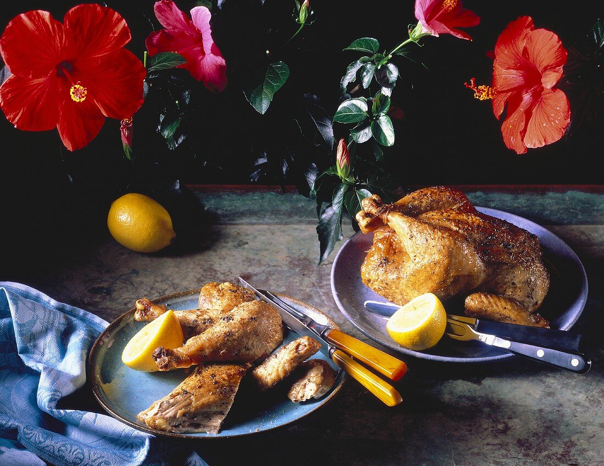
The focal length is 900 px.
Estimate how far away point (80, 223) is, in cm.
118.5
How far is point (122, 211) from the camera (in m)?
1.094
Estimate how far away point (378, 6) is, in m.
1.108
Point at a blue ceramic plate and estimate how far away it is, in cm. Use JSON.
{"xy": [449, 348], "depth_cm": 93.3}
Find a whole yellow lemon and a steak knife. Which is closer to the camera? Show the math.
Whole yellow lemon: pixel (140, 223), depth ≈ 109.1 cm
Steak knife: pixel (501, 328), depth ≈ 91.6 cm
Compare the depths: 91.6 < 109.1
Answer: steak knife
